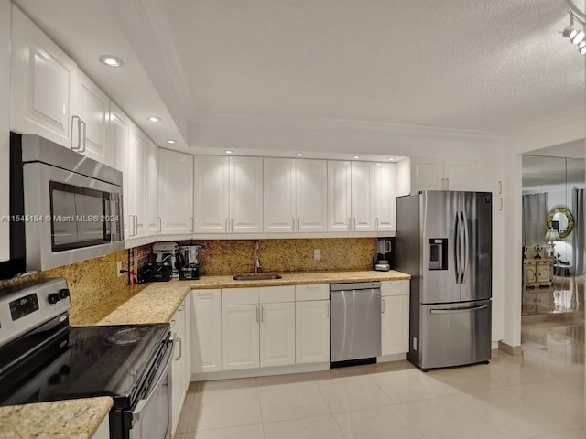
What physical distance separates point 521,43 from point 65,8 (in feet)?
7.44

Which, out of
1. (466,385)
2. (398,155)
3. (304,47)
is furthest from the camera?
(398,155)

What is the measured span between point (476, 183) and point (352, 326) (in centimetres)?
216

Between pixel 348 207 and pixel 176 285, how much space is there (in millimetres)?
1965

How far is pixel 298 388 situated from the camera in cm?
288

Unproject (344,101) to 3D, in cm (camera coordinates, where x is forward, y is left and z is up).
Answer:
(274, -45, 102)

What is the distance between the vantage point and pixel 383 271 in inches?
142

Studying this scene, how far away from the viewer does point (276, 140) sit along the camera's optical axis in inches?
127

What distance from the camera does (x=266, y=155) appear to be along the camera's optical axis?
333 cm

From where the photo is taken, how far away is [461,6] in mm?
1521

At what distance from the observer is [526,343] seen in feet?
12.6

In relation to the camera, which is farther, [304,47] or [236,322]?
[236,322]

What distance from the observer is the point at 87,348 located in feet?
4.94

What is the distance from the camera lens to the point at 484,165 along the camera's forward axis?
3646 millimetres

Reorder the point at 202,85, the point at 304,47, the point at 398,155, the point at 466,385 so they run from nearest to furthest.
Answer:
the point at 304,47
the point at 202,85
the point at 466,385
the point at 398,155

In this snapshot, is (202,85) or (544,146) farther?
(544,146)

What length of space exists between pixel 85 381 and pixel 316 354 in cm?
233

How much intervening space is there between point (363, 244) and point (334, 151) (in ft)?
4.21

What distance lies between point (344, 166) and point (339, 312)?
158 cm

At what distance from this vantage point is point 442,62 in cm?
205

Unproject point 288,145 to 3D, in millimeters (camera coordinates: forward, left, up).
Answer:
(3238, 42, 755)

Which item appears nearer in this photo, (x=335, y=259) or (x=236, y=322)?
(x=236, y=322)

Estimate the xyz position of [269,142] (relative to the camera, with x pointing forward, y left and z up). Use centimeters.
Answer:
(321, 24, 79)
